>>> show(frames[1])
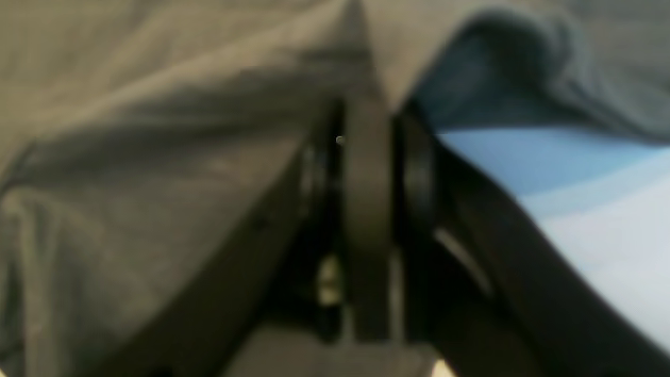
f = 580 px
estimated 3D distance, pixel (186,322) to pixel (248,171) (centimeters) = 9.4
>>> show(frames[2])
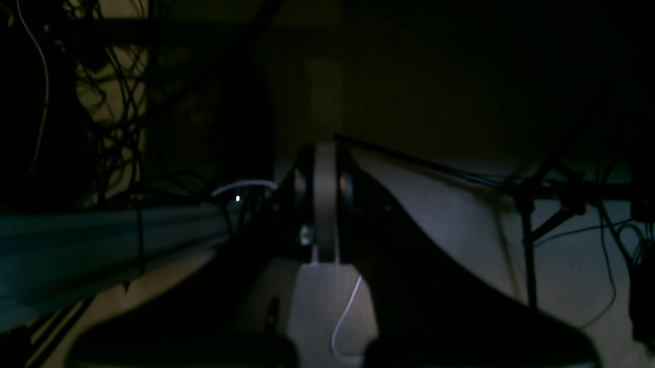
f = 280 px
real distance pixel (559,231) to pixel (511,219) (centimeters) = 10.2
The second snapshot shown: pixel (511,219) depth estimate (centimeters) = 55.6
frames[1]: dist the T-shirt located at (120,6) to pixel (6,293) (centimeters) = 10.0
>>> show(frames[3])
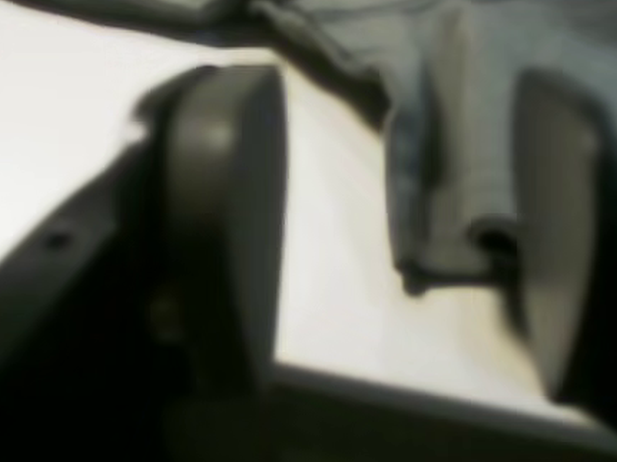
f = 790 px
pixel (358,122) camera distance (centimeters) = 19.0
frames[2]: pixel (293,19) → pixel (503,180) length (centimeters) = 52.7
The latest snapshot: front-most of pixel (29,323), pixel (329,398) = pixel (29,323)
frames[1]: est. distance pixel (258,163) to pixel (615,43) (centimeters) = 9.3
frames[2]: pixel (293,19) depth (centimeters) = 55.3
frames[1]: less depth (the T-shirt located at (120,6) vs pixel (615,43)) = pixel (615,43)
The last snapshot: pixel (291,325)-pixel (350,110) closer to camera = pixel (291,325)
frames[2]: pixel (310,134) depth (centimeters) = 54.9
